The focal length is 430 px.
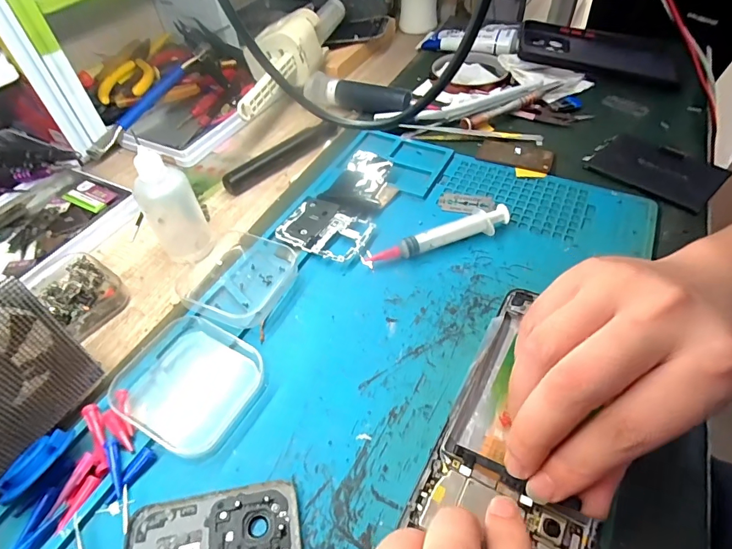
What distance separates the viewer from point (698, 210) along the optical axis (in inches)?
11.98

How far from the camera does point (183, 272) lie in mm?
304

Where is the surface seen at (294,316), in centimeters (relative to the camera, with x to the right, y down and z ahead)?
(-4.5, 2.6, 26.7)

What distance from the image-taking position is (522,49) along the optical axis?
0.437 metres

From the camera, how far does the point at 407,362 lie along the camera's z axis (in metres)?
0.241

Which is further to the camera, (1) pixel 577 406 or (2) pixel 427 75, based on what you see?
(2) pixel 427 75

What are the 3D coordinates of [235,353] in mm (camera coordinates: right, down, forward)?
(-75, 45, 245)

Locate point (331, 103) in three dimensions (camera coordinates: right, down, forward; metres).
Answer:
(-0.035, -0.173, 0.432)

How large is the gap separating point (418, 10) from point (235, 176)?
36.3 centimetres

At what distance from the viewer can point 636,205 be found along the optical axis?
1.026 feet

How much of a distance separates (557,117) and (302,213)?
0.259m

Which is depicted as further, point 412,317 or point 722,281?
point 412,317

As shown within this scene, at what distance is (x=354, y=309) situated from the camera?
26.7 cm

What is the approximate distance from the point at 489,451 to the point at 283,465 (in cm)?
10.0

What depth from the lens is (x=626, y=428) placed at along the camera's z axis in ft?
0.515

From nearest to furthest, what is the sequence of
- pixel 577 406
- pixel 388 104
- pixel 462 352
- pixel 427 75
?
pixel 577 406
pixel 462 352
pixel 388 104
pixel 427 75

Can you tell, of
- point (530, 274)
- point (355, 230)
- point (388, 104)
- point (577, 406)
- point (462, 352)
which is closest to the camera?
point (577, 406)

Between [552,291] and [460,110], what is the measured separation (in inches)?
10.16

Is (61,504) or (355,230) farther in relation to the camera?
(355,230)

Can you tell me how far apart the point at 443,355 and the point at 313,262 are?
0.356ft

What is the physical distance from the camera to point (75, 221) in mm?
335

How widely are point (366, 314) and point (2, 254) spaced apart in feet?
0.906

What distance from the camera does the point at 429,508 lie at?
0.615ft
